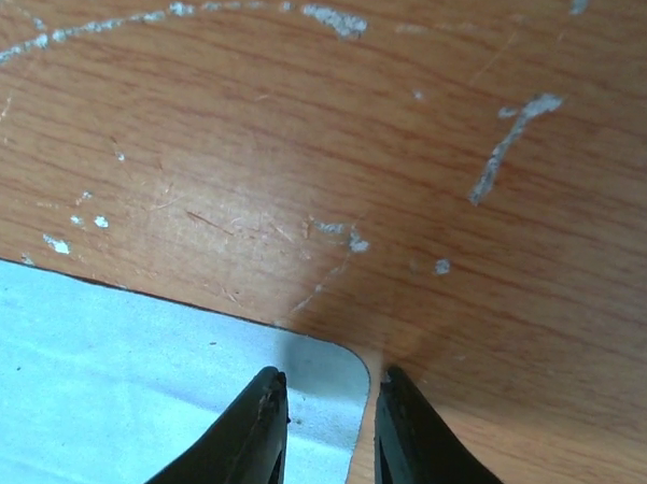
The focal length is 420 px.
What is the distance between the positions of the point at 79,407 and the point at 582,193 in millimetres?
138

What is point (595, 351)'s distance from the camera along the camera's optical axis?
80 millimetres

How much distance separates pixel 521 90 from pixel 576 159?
1.4 centimetres

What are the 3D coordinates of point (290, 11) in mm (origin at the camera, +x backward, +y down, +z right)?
(-67, -37, -5)

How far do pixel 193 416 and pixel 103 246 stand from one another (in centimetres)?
5.1

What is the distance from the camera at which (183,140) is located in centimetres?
8.0

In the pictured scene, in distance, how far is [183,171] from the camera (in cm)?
8.3

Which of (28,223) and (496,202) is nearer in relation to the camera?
(496,202)

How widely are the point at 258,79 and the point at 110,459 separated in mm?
125

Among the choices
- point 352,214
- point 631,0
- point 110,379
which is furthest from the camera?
point 110,379

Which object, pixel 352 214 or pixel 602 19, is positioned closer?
pixel 602 19

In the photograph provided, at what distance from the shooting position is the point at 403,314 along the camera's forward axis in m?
0.09

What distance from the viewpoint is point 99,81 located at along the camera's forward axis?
0.259 feet

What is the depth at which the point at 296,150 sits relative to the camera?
0.251 feet

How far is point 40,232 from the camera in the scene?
98 millimetres

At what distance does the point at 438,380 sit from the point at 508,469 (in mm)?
31

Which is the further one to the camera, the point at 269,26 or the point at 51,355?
the point at 51,355

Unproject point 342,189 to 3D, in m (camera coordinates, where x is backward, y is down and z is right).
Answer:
(-0.078, -0.010, 0.004)

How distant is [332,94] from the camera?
7.1cm

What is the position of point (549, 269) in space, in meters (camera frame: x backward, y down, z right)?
(-0.076, 0.005, 0.041)

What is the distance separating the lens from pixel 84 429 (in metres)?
0.13

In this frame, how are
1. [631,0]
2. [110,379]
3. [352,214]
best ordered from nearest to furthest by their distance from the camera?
1. [631,0]
2. [352,214]
3. [110,379]

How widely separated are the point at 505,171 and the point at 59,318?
0.11 metres
